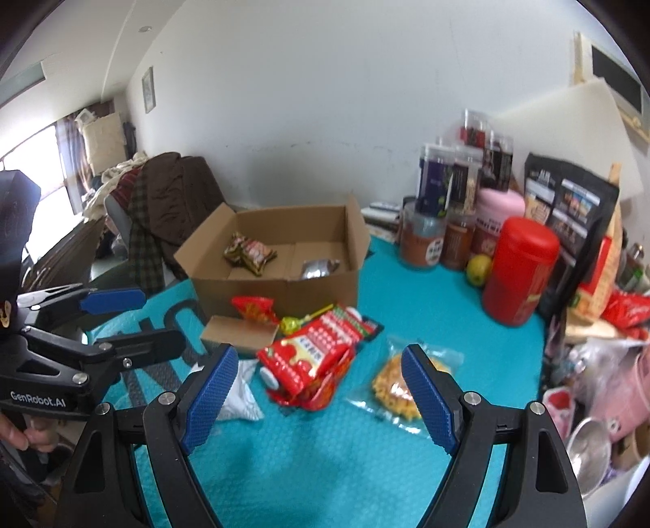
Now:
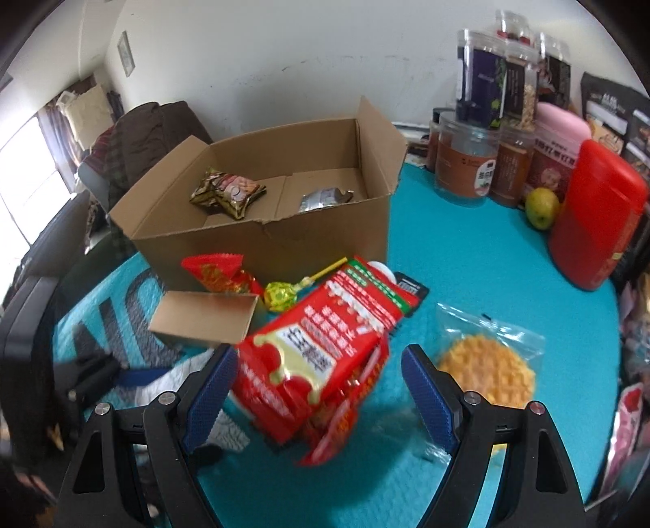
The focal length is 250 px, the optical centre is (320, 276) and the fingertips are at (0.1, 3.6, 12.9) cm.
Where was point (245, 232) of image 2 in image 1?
[274, 286]
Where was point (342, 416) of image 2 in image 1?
[327, 381]
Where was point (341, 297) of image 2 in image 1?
[329, 324]
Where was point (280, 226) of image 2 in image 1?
[295, 284]
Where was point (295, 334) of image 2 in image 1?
[304, 340]
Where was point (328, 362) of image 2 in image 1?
[320, 355]
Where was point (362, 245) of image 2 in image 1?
[343, 298]
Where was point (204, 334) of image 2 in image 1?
[244, 343]
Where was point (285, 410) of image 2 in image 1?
[298, 377]
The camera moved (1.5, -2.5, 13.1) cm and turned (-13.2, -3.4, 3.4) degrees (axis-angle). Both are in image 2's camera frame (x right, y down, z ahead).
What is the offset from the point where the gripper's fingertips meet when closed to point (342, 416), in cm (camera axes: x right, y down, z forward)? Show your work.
Same point in image 1: (327, 381)
Lens distortion: significant, but it mostly cancels in the depth
Corrected for the turn = (327, 381) rotated by (13.2, 3.4, -3.4) degrees = (345, 318)
Disparity in y = 318 − 416 = -98 px
Pixels from centre = 318 − 276 = 42 px
Depth = (focal length × move down − pixels from centre × move ahead) ÷ disparity = (250 × (-2.5) − 42 × 13.1) ÷ (-98) = (-625 − 550.2) ÷ (-98) = -1175.2 ÷ (-98) = 12.0 cm
Right of the camera ≈ 1.2 cm
Down from the camera ≈ 7.5 cm
Offset = (right, down, depth) − fingertips = (1.2, 7.5, 12.0) − (0.1, 3.6, 12.9) = (1.1, 3.9, -0.9) cm
Between the fingers? no
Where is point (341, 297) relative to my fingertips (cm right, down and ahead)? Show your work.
Same point in image 1: (329, 324)
Lens distortion: small
Corrected for the turn = (329, 324) rotated by (13.2, 3.4, -3.4) degrees = (345, 265)
Disparity in y = 265 − 297 = -32 px
Pixels from centre = 265 − 276 = -11 px
Depth = (focal length × move down − pixels from centre × move ahead) ÷ disparity = (250 × (-2.5) − (-11) × 13.1) ÷ (-32) = (-625 − (-144.1)) ÷ (-32) = -480.9 ÷ (-32) = 15.0 cm
Right of the camera = (x − centre x) × depth ÷ focal length = (341 − 320) × 15.0 ÷ 250 = 1.3 cm
Down from the camera = (y − centre y) × depth ÷ focal length = (297 − 276) × 15.0 ÷ 250 = 1.3 cm
Offset = (right, down, depth) − fingertips = (1.3, 1.3, 15.0) − (0.1, 3.6, 12.9) = (1.2, -2.3, 2.1) cm
Between the fingers? no
